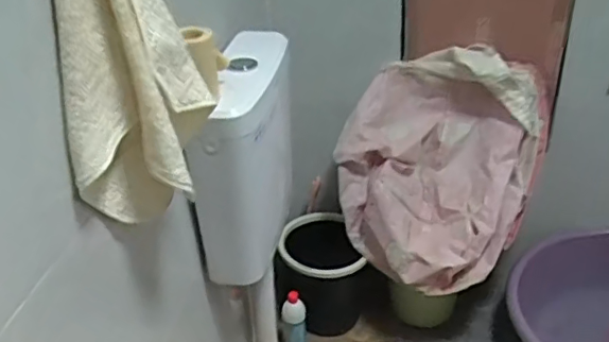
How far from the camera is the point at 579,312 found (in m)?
1.64

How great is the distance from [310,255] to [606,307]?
80.6 centimetres

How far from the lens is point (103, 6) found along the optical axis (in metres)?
0.66

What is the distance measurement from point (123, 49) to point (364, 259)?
3.425ft

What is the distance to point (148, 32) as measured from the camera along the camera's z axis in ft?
2.31

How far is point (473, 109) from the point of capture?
1504 millimetres

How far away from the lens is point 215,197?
1022 mm

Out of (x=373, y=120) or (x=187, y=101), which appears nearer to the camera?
(x=187, y=101)

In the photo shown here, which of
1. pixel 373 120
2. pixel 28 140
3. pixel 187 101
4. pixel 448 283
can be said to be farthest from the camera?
pixel 373 120

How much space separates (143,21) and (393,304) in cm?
115.6

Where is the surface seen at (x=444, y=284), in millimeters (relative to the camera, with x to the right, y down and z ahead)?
(329, 266, 1446)

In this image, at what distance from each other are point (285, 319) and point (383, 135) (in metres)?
0.56

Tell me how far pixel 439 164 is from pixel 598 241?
1.593 feet

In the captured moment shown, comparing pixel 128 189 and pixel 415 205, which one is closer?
pixel 128 189

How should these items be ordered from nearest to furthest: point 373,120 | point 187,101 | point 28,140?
point 28,140, point 187,101, point 373,120

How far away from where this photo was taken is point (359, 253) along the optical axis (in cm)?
161.1

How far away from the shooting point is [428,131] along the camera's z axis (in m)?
1.61

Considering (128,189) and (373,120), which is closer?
(128,189)

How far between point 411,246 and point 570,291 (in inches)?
19.41

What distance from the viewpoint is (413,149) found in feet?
5.42

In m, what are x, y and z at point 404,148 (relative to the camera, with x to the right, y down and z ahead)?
(0.272, -0.062, 1.664)

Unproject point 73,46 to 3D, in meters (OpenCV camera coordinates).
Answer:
(-0.244, -0.132, 0.650)

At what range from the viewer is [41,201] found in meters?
0.68
